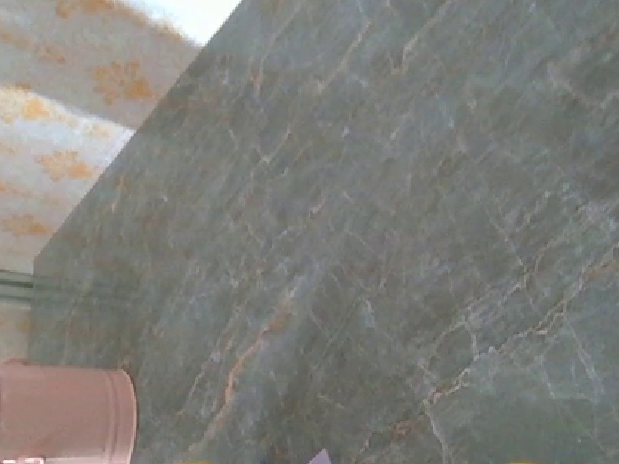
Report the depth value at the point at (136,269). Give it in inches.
19.7

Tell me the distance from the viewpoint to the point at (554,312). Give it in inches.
7.8

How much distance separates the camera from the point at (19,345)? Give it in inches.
30.3

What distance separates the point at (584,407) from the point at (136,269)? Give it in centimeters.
39.9

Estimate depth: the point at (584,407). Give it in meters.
0.181

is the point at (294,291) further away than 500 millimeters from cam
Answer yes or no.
No

